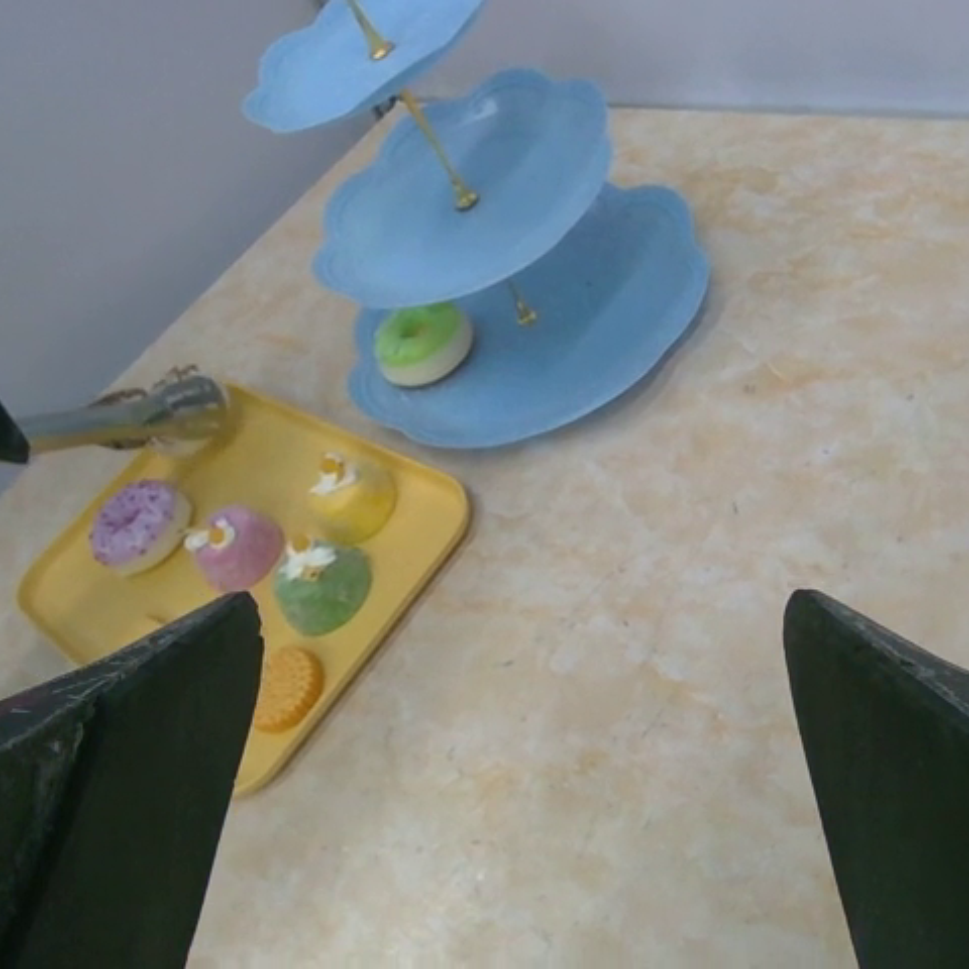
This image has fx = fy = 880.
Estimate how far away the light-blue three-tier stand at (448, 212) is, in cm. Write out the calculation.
Actual size ≈ 19.7 cm
Edges: (314, 263), (612, 151)
Size in pixels = sqrt((612 - 314)^2 + (263 - 151)^2) = 318 px
Distance from the camera = focal length * actual size / size in pixels = 880 * 19.7 / 318 = 54.5 cm
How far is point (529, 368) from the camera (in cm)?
57.1
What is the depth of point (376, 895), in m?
0.40
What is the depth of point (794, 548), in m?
0.43
